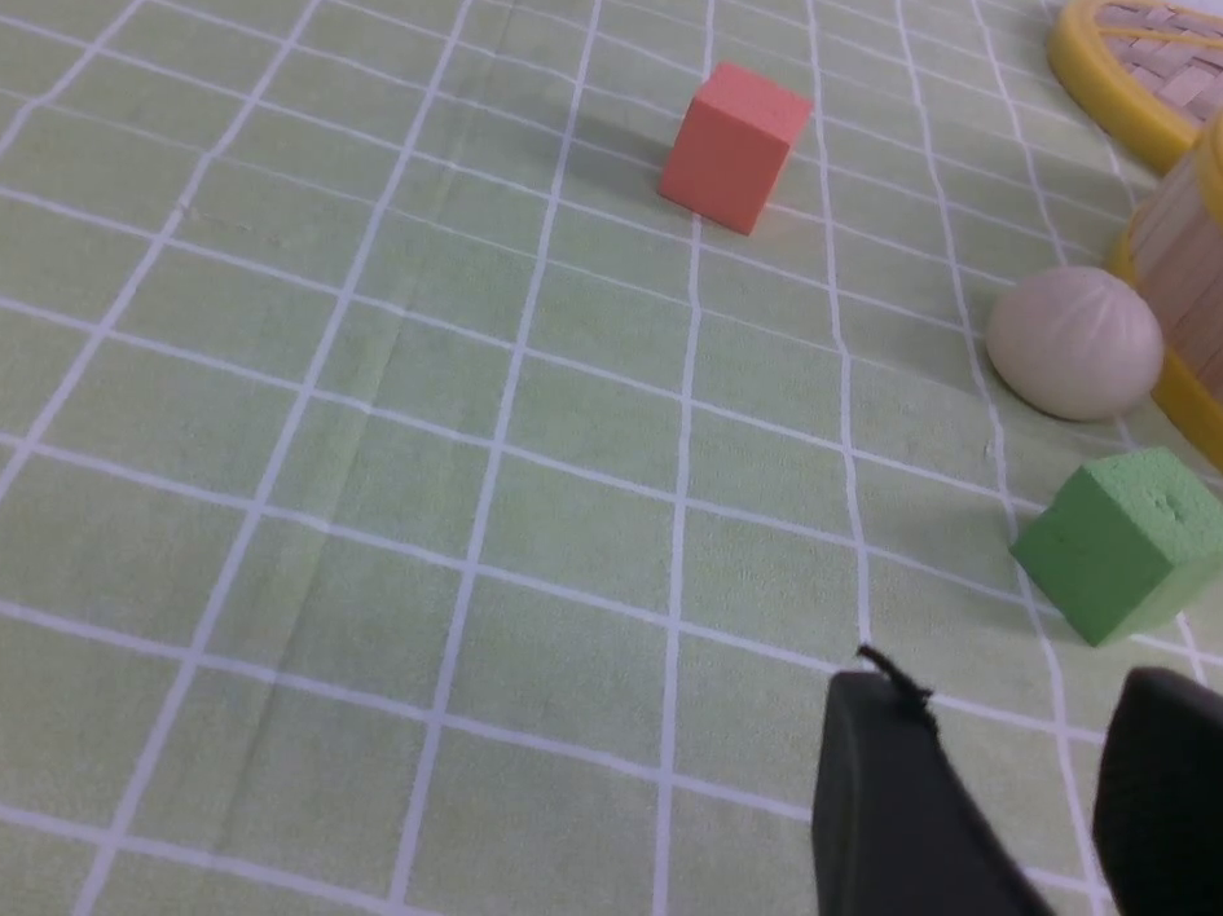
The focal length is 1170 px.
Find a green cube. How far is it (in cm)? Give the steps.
Position in the image: (1133, 542)
Endpoints: (1056, 609), (1197, 476)
Size in the image = √((1197 − 1056)² + (609 − 476)²) = 194 px
Physical size ≈ 5.0 cm
Distance = focal length × physical size ÷ size in the image = 1170 × 5.0 ÷ 194 = 30.2 cm
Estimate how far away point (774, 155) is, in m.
0.384
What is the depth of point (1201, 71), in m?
0.583
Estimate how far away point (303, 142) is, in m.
0.368
